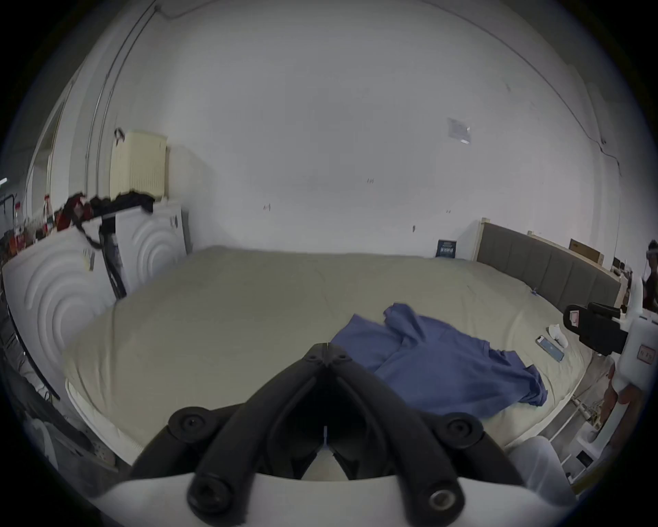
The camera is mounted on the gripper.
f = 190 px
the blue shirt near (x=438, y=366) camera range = 37.8 centimetres
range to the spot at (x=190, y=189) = 106.1 centimetres
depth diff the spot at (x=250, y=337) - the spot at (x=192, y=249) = -76.7 centimetres
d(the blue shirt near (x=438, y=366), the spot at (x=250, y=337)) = 47.0 centimetres
